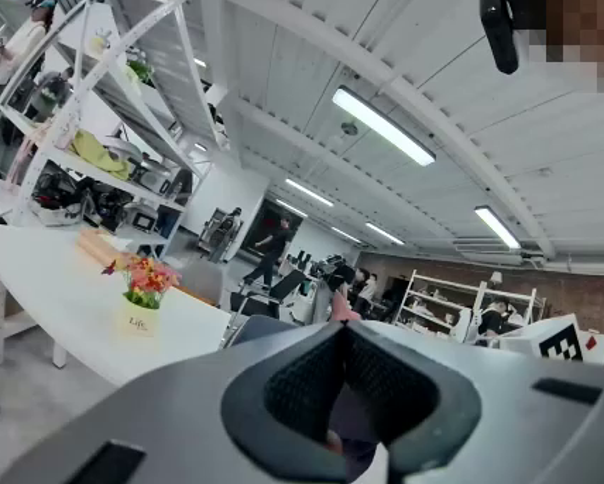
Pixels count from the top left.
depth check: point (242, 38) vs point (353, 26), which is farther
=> Point (242, 38)
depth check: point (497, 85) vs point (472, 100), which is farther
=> Point (472, 100)
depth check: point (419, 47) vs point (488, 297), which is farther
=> Point (488, 297)
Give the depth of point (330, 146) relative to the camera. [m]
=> 3.2 m
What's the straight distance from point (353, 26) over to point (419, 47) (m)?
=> 0.6 m
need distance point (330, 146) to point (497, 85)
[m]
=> 2.5 m
